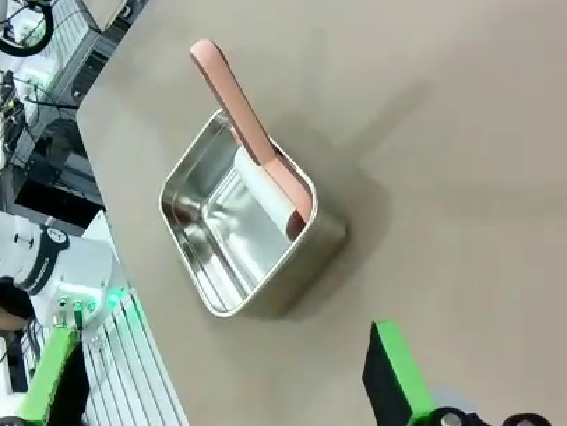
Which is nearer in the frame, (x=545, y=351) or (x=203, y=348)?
(x=545, y=351)

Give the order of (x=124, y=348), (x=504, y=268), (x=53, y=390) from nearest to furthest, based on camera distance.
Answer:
(x=53, y=390), (x=504, y=268), (x=124, y=348)

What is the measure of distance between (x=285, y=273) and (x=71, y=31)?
1.805m

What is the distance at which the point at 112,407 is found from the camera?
0.756 metres

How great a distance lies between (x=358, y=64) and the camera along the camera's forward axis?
1.483 feet

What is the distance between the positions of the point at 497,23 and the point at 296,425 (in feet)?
1.151

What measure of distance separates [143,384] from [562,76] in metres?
0.680

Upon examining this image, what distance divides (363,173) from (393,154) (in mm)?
29

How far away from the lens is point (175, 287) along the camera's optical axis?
513 millimetres

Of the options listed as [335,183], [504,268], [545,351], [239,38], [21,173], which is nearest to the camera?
[545,351]

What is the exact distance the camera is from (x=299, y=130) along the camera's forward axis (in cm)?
47.3

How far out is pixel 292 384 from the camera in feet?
1.247

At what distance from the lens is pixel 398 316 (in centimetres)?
34.4

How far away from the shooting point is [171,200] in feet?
1.607

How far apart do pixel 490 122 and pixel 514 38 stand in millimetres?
75

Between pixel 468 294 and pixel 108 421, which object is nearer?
pixel 468 294

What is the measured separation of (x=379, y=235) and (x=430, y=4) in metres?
0.214

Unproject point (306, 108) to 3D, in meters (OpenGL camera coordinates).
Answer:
(0.023, 0.100, -0.477)

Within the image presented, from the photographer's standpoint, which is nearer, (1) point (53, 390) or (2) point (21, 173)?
(1) point (53, 390)

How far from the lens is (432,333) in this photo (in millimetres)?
322

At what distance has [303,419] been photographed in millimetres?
361

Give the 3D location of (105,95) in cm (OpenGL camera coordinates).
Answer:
(-30.7, 20.5, -82.9)

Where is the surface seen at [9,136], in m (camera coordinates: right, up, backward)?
(-1.082, 0.306, -1.793)
